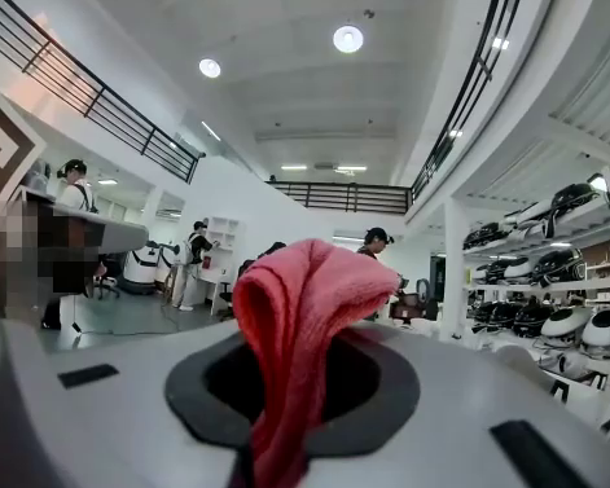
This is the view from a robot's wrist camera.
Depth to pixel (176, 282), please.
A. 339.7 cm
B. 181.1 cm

A

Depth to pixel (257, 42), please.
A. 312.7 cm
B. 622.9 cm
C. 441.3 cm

A

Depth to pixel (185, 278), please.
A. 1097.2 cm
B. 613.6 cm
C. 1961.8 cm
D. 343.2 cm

D

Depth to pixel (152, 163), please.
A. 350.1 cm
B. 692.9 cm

A

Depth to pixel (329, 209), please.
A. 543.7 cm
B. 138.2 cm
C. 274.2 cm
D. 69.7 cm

A

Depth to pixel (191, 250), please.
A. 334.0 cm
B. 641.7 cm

A

